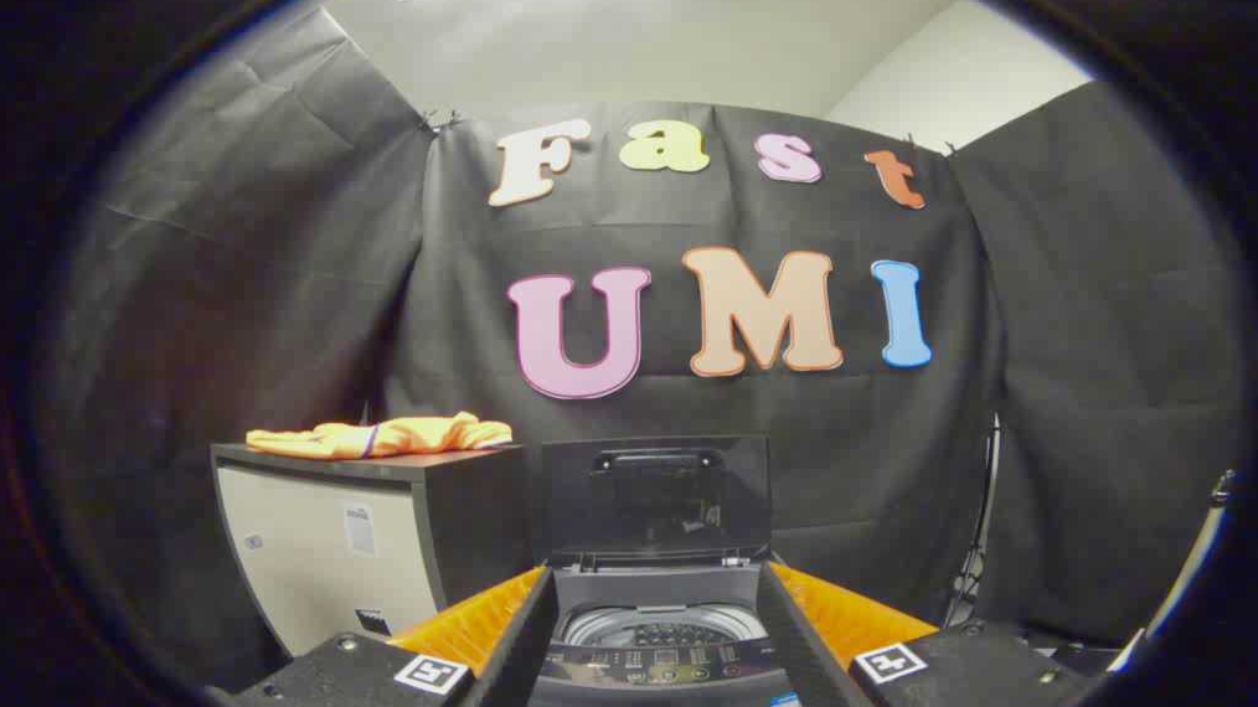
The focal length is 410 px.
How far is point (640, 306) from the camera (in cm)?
81.4
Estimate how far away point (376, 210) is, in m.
0.679
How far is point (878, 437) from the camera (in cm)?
82.8
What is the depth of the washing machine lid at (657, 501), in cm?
61.4
